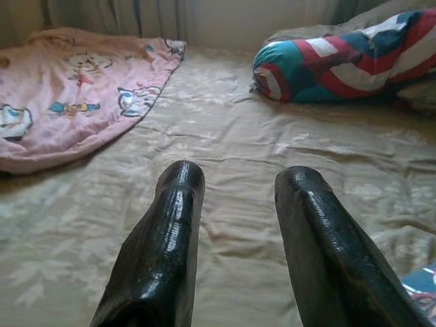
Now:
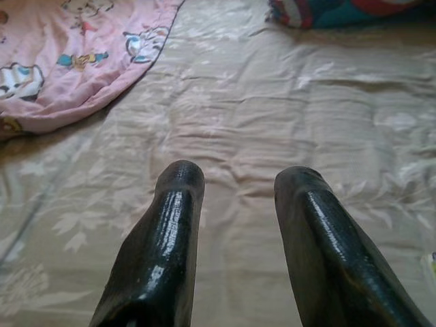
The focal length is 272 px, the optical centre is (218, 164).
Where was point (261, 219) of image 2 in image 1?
[233, 280]
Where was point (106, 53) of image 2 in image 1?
[98, 104]
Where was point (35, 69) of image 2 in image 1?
[26, 112]
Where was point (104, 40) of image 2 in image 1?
[98, 93]
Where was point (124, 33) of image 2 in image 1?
[118, 89]
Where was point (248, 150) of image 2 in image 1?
[225, 208]
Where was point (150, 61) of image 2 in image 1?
[139, 116]
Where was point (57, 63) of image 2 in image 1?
[49, 108]
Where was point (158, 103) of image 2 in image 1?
[142, 156]
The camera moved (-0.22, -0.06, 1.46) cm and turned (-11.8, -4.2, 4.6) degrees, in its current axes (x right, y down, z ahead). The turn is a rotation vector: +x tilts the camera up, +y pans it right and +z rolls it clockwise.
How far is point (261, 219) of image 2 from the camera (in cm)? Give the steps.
Same point in image 1: (233, 280)
Lens distortion: small
Corrected for the turn = (233, 280) rotated by (11.8, 4.2, -4.6) degrees = (258, 217)
Disparity in x = 258 − 261 = -3 px, too small to triangulate
Depth ≈ 39.8 cm
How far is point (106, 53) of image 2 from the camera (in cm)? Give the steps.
Same point in image 1: (98, 104)
Lens distortion: small
Corrected for the turn = (98, 104) rotated by (11.8, 4.2, -4.6) degrees = (107, 54)
Disparity in x = 107 − 106 = 1 px, too small to triangulate
Depth ≈ 70.7 cm
